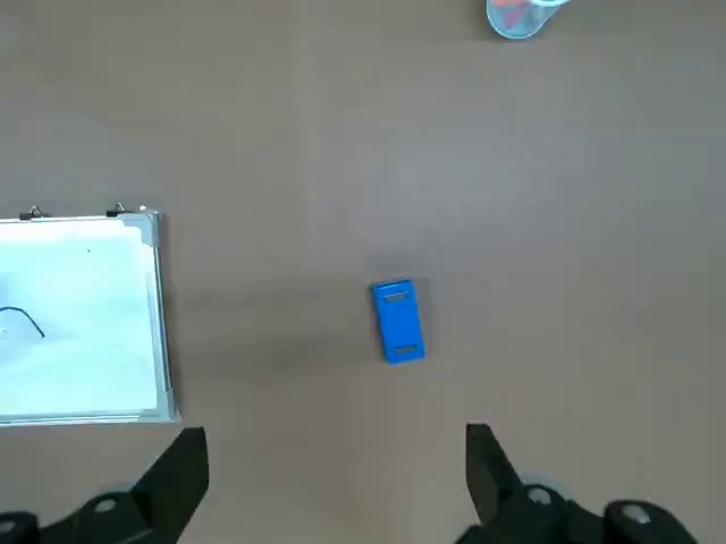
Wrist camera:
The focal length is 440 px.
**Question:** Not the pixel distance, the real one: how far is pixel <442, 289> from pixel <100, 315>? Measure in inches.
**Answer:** Estimated: 18.9 inches.

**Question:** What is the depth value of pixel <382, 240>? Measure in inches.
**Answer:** Its depth is about 23.8 inches.

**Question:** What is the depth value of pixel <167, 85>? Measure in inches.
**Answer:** Somewhere near 22.9 inches.

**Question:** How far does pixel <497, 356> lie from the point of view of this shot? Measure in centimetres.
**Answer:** I'd say 62.2 centimetres.

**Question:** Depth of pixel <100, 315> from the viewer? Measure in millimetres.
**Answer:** The depth is 610 millimetres.

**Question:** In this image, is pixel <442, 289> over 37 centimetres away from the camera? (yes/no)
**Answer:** Yes.

